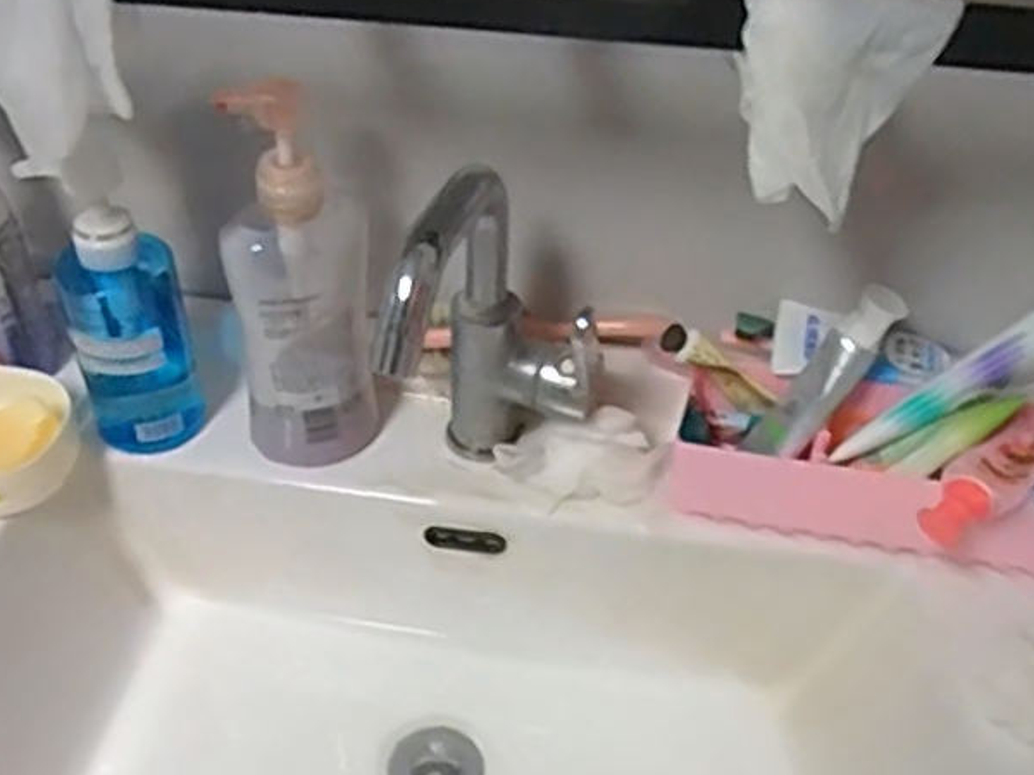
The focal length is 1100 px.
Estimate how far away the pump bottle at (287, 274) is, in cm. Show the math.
Edges: (280, 79), (305, 466)
Real size ≈ 22.9 cm
Size in pixels = √((305 - 280)² + (466 - 79)²) = 388 px
Depth = focal length · real size / size in pixels = 1100 · 22.9 / 388 = 64.9 cm
